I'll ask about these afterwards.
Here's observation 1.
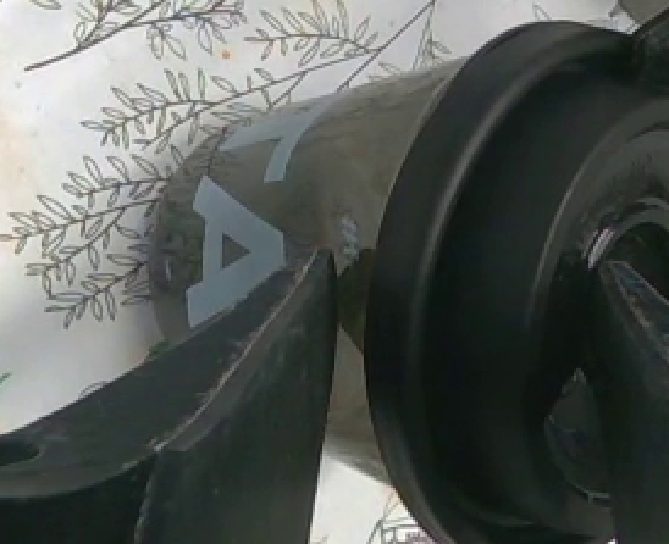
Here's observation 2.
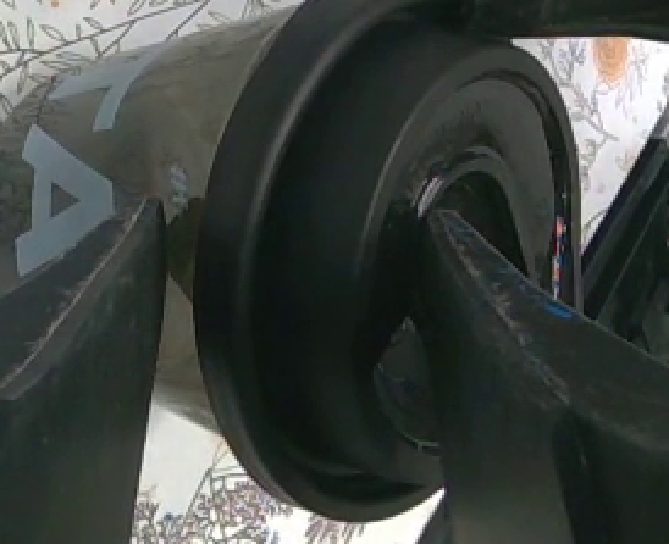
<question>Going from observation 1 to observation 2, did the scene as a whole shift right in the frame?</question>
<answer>No.</answer>
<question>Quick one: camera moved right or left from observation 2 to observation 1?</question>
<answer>Left.</answer>
